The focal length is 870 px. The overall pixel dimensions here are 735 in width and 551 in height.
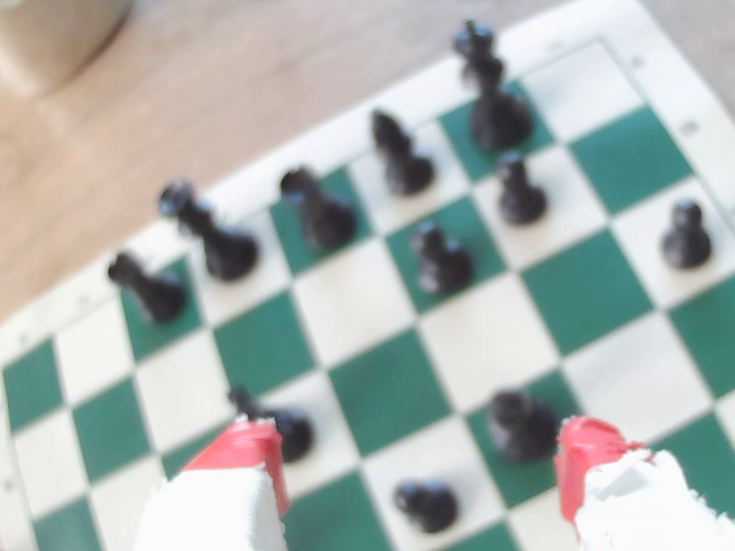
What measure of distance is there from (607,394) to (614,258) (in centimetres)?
4.8

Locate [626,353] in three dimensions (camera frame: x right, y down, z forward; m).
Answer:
(0.083, 0.025, 0.269)

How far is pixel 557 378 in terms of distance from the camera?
27.3cm

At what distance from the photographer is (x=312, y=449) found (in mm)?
291

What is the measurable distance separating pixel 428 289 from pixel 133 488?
0.137m

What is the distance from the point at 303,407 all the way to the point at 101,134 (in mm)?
182

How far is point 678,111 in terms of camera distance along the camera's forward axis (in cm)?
29.8

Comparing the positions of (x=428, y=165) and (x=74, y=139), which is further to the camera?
(x=74, y=139)

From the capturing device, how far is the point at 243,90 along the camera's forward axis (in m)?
0.371

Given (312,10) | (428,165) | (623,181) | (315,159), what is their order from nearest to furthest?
(623,181)
(428,165)
(315,159)
(312,10)

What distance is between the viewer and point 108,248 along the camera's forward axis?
0.360 metres

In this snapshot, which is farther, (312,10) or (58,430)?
(312,10)

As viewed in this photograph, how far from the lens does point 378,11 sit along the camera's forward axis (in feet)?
1.198

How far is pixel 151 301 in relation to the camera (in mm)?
322

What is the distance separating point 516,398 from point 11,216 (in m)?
0.280

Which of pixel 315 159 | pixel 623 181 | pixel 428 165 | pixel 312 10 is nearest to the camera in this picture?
pixel 623 181

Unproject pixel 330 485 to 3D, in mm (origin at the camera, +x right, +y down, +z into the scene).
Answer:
(-14, 71, 284)

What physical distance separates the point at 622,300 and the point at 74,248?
0.238m

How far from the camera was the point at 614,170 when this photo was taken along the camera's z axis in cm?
29.7

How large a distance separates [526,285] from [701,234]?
6.2 cm

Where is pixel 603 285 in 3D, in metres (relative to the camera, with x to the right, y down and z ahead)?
(0.078, 0.003, 0.281)

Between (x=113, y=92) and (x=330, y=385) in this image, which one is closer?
(x=330, y=385)

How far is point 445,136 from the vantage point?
325mm
